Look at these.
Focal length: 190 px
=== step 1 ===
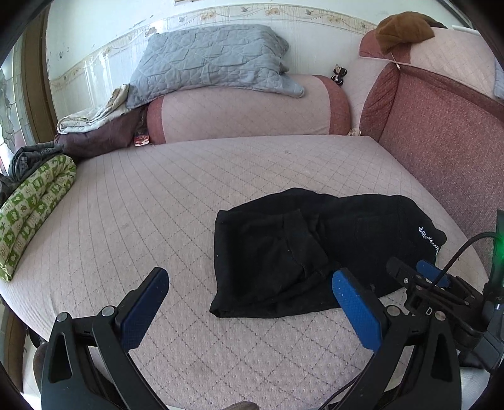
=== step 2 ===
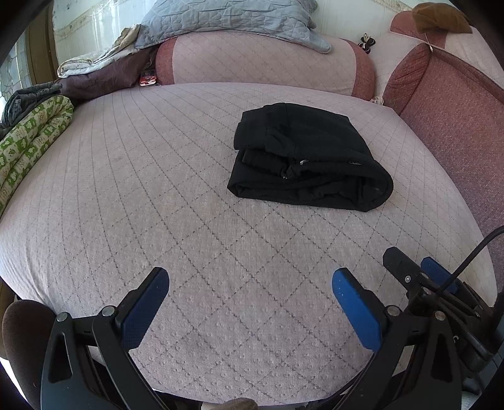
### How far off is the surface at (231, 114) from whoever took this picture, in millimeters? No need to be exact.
Approx. 340 millimetres

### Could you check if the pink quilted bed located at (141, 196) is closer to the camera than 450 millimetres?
Yes

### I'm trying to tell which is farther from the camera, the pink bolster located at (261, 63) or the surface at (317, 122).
The pink bolster located at (261, 63)

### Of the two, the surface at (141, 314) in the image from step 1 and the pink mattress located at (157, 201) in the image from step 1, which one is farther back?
The pink mattress located at (157, 201) in the image from step 1

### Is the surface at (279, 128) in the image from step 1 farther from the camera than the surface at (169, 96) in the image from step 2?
Yes

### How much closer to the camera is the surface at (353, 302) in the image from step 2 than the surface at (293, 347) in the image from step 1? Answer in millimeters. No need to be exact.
90 millimetres

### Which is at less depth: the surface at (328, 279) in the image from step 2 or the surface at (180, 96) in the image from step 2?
The surface at (328, 279) in the image from step 2

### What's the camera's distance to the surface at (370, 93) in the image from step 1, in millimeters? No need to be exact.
Approx. 526 millimetres

